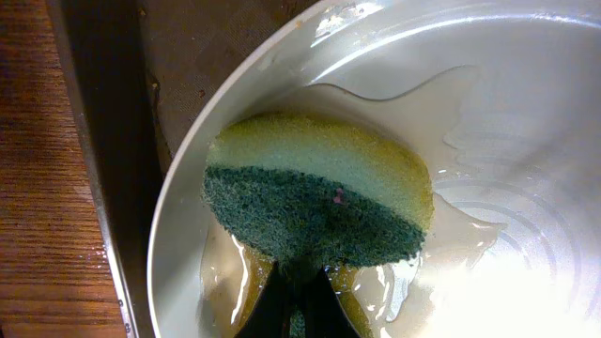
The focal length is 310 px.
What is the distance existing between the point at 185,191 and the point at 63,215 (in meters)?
0.06

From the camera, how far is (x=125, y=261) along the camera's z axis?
0.305ft

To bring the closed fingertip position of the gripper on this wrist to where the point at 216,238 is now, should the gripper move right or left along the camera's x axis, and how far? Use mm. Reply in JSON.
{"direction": "left", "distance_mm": 26}

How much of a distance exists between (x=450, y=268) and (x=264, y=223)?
6.6cm

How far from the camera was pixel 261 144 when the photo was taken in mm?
76

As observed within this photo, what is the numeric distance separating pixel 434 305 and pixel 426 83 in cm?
7.6

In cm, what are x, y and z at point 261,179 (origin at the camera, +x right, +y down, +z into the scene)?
(-1.0, 0.2, 7.4)

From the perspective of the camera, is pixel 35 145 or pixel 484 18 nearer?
pixel 484 18

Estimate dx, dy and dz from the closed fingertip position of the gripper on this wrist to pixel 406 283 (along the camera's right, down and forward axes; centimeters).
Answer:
(3.7, 0.5, 0.8)

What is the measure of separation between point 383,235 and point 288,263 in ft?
0.09

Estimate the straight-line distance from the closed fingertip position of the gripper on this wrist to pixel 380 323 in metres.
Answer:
0.04

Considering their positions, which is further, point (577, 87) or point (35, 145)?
point (35, 145)

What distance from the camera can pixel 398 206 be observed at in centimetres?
7.7

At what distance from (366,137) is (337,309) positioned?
1.73 inches

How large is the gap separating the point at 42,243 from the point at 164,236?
2.47 inches

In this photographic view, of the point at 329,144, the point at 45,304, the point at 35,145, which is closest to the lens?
the point at 329,144

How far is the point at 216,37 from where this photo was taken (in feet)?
0.29

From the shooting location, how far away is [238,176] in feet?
0.24

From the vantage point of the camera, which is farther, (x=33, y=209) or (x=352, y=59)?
(x=33, y=209)

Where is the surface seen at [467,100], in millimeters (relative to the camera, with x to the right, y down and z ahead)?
(46, -19, 84)

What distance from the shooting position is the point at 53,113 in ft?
0.32

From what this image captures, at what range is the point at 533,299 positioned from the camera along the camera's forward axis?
0.335 feet

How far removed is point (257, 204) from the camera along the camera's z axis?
0.250 feet

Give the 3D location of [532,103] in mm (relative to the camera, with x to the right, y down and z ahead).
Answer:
(63, -18, 83)

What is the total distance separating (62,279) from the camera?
4.69 inches

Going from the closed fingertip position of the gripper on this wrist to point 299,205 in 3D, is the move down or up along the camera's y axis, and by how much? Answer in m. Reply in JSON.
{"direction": "up", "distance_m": 0.025}

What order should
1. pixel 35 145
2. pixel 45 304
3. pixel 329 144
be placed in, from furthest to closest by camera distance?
pixel 45 304, pixel 35 145, pixel 329 144
